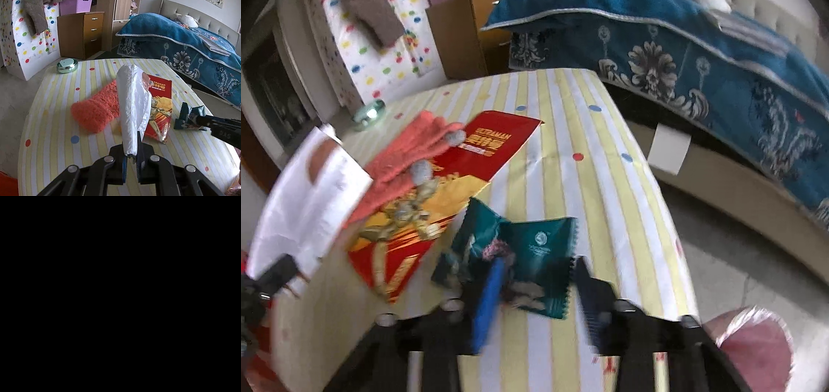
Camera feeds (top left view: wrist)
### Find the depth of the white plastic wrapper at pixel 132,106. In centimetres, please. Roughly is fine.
about 10 cm

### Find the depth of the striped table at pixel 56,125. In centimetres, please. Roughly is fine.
about 18 cm

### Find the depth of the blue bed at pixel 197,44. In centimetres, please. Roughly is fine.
about 38 cm

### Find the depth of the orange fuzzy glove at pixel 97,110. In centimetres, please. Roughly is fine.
about 18 cm

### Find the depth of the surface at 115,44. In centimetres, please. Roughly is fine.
about 155 cm

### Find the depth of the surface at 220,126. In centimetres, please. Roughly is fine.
about 10 cm

